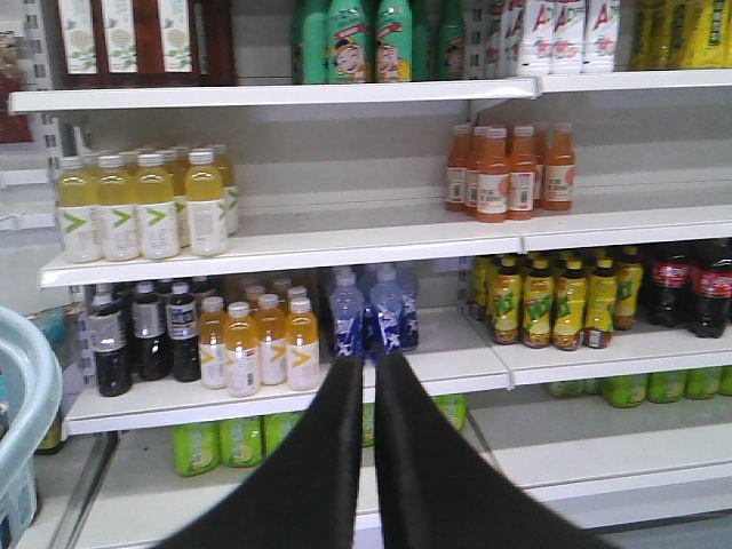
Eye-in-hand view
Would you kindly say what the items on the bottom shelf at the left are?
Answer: Green drink cans
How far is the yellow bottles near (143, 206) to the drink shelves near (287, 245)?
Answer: 270 mm
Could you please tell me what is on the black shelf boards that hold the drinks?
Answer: The shelf boards are white, and they hold bottles and cans.
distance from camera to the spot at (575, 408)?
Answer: 1302 mm
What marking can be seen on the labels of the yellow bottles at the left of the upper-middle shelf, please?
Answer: A green leaf-like mark on white
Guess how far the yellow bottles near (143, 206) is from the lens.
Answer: 997 mm
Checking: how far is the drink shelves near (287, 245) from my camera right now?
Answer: 1109 mm
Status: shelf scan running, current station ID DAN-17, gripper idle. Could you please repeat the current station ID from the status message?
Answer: DAN-17
